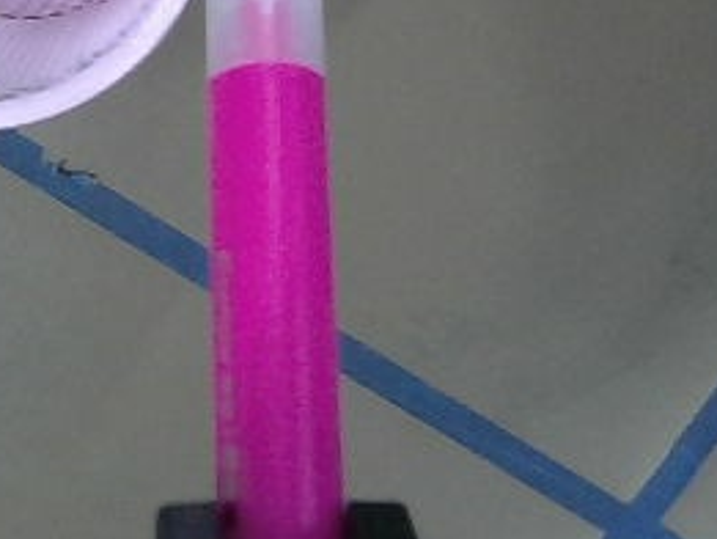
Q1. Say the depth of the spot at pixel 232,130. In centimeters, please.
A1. 16.5 cm

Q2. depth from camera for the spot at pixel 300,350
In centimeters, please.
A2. 15.8 cm

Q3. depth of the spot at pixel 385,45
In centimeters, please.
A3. 32.2 cm

